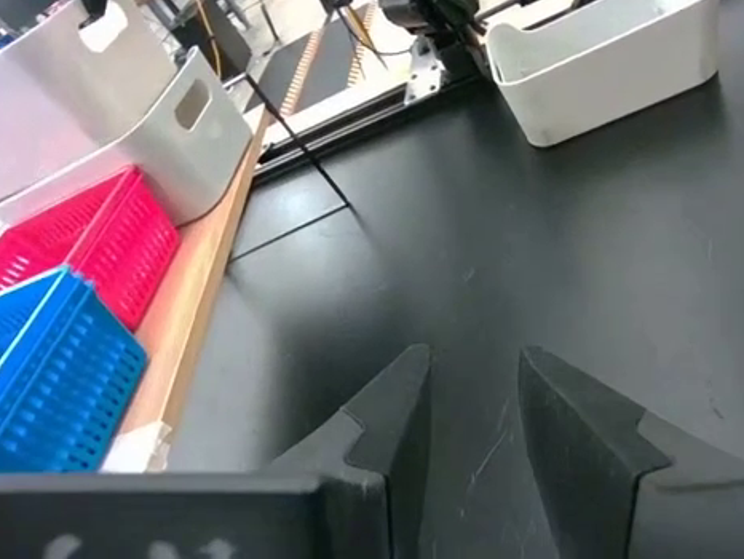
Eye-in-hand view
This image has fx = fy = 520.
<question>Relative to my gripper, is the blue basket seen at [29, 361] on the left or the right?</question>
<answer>left</answer>
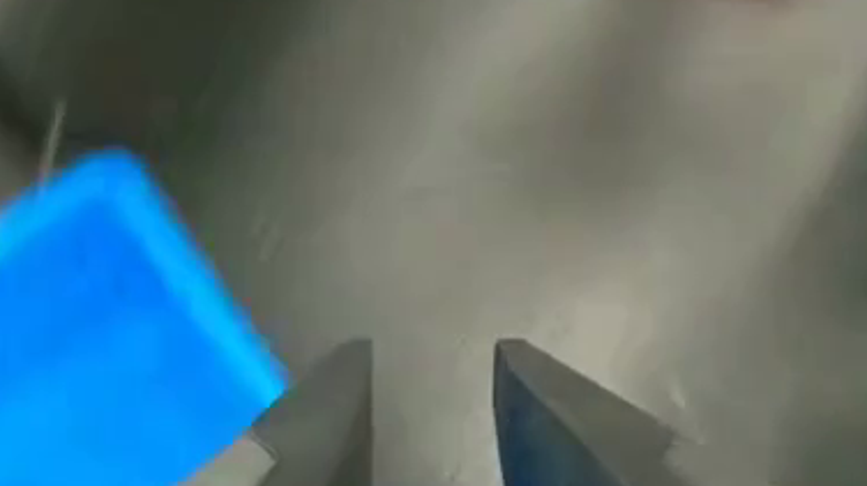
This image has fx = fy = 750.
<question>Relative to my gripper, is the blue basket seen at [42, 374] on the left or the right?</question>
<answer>left</answer>
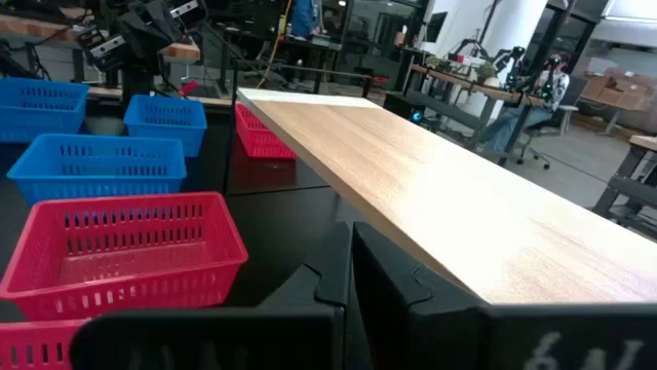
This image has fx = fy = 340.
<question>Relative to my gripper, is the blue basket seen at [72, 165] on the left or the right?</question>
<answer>left</answer>
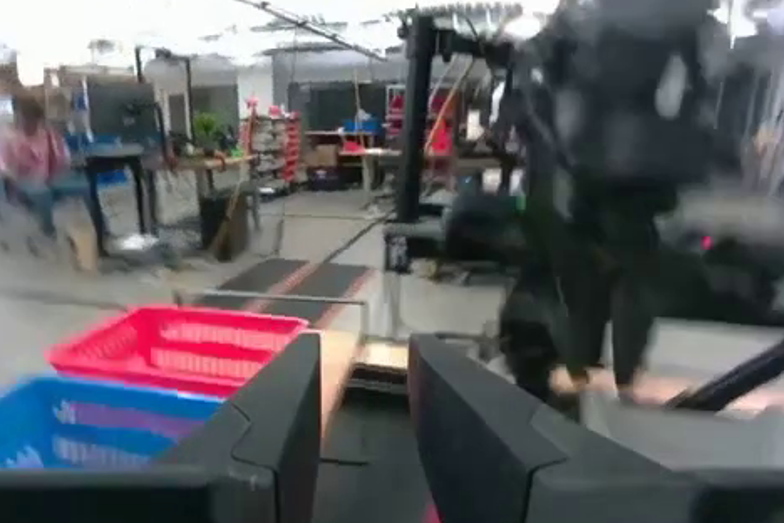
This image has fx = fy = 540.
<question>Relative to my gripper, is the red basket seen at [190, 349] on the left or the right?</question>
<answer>left</answer>
